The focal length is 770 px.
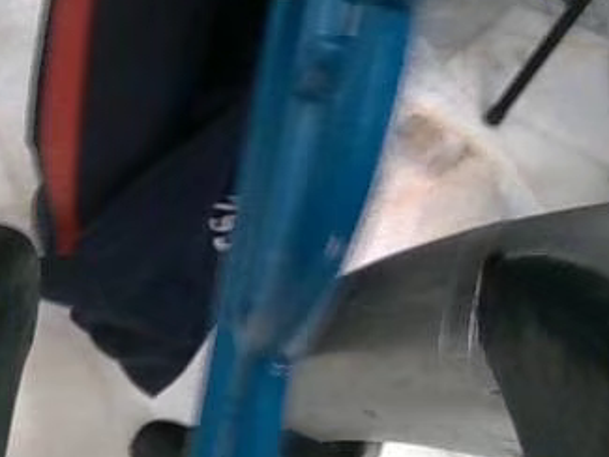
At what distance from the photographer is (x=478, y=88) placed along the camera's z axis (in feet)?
4.03

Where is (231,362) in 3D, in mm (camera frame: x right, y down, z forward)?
(-15, 27, 156)

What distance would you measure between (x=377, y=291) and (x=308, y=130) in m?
0.26

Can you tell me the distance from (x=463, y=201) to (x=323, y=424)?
73.4cm

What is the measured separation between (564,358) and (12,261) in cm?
6.3

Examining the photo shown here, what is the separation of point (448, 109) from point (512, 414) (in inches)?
44.16

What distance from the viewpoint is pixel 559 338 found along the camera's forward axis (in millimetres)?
89

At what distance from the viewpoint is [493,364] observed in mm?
106

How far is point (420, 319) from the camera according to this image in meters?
0.34

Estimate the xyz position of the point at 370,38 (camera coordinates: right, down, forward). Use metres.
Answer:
(0.009, -0.027, 0.108)

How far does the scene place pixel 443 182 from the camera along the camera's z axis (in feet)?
3.67

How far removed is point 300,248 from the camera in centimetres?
12.9

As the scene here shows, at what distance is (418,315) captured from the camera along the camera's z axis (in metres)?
0.34

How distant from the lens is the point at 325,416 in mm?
419

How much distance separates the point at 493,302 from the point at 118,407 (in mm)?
748

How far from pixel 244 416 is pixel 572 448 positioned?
78 millimetres

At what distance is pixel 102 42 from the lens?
18.8 centimetres

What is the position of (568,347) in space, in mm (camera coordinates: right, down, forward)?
(28, 13, 87)
